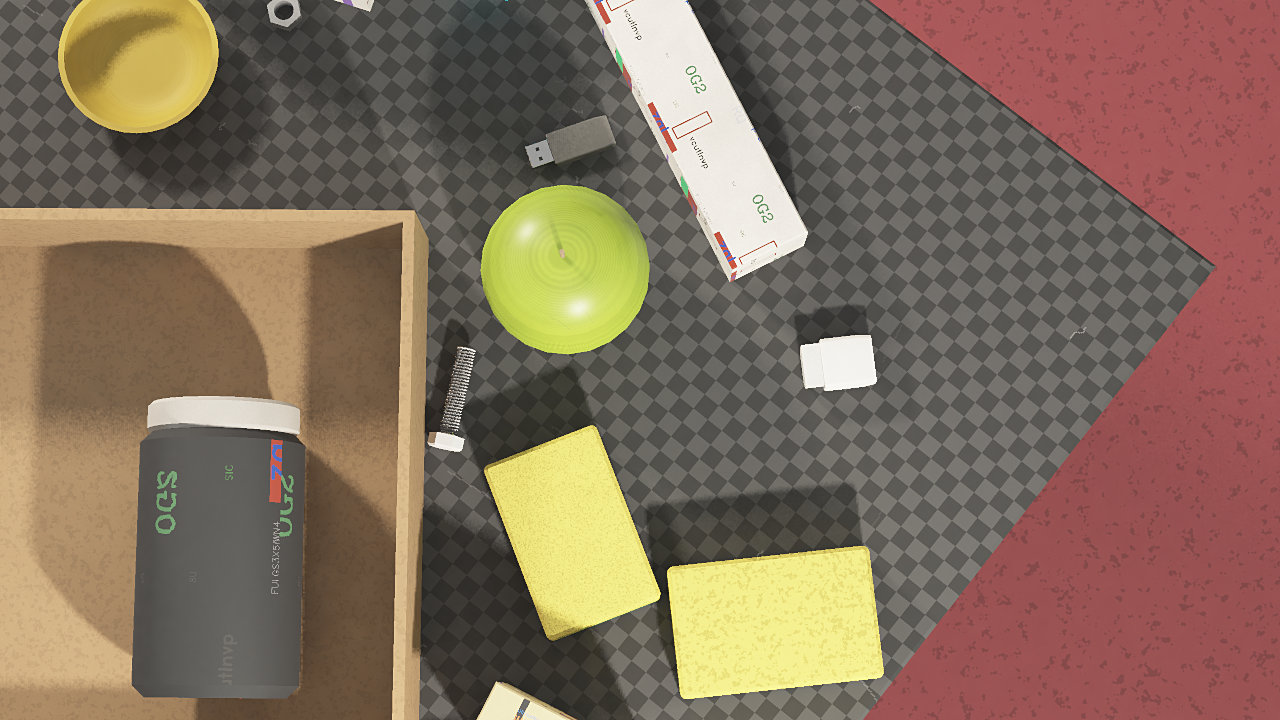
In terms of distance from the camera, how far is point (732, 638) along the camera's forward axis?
1205mm

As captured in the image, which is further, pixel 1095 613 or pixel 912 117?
pixel 1095 613

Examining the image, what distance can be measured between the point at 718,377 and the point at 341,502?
202 millimetres

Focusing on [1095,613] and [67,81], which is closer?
[67,81]

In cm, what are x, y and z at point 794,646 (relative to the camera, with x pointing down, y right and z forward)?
(14.1, 7.6, 120.4)

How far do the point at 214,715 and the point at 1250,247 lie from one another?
43.35 inches

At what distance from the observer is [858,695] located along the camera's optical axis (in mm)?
1232

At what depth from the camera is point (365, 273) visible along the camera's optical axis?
1.26 meters

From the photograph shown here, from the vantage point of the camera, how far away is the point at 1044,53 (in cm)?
204.4

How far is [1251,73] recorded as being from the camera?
2041mm

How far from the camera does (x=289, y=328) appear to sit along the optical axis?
4.120 ft

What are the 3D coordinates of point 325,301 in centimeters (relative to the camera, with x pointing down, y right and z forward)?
(-3.0, -16.1, 125.8)

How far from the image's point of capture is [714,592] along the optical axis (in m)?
1.21

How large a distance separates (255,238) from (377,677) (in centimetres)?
22.9

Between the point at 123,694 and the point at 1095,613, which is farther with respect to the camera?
the point at 1095,613

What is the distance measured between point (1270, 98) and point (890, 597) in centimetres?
95.4

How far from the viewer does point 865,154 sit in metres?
1.27
